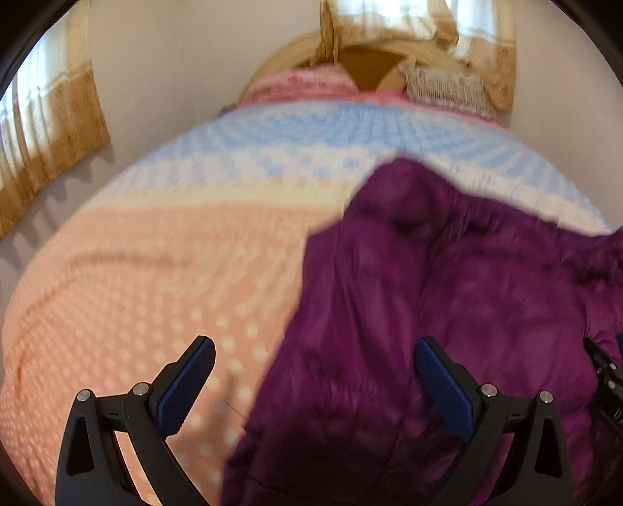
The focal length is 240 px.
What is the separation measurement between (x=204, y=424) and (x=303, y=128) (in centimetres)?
60.2

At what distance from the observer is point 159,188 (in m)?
0.358

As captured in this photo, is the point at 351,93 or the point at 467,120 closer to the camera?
the point at 467,120

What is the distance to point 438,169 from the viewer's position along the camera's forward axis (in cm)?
32.9

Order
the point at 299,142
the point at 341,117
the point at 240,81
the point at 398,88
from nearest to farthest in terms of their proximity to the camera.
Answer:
the point at 299,142 < the point at 341,117 < the point at 398,88 < the point at 240,81

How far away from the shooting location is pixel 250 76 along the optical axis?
1.333m

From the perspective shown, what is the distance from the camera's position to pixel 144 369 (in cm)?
12.9

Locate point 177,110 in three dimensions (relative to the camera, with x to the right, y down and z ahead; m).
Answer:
(-1.099, -1.268, 1.400)

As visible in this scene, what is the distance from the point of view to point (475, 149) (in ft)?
1.427

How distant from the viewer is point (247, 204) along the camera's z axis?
0.276 metres

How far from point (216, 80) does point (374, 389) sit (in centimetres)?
217.6

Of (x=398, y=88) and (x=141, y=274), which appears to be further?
(x=398, y=88)

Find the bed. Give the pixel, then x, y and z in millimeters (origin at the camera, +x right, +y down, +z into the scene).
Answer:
(156,273), at (-153, 6, 198)

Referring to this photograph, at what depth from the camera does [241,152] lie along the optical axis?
0.422 meters

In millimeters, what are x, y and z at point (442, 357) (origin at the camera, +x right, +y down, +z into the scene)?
(52, 36, 82)

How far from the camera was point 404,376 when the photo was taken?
0.093 metres

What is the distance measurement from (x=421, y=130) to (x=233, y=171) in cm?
48.8

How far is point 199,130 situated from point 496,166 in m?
0.940
